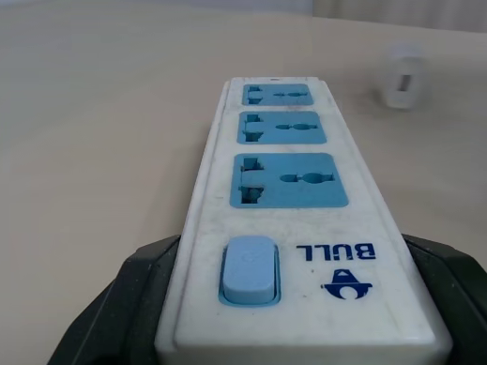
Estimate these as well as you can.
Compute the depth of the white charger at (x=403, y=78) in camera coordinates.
About 25.7 cm

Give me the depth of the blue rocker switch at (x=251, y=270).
About 7.7 cm

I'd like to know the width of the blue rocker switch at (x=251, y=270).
About 1.2 cm

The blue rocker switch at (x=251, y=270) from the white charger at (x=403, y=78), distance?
About 23.6 cm

